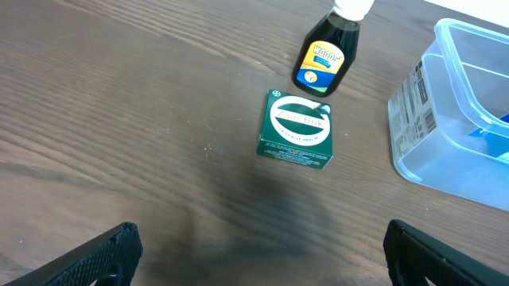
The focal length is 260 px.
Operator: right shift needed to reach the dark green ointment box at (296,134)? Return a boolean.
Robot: true
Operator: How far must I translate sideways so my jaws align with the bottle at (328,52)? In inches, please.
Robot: right 2.7 inches
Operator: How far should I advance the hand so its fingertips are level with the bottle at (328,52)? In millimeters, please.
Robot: 190 millimeters
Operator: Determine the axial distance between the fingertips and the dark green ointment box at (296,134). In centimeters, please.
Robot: 13.4 centimeters
